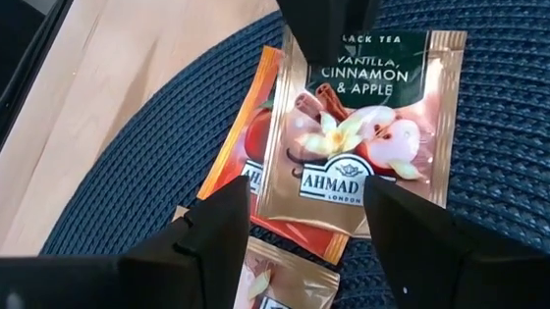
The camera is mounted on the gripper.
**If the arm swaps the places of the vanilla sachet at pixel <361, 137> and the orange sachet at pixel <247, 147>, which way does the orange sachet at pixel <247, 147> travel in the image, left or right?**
Right.

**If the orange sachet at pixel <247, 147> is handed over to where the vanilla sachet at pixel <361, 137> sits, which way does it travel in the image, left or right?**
Right.

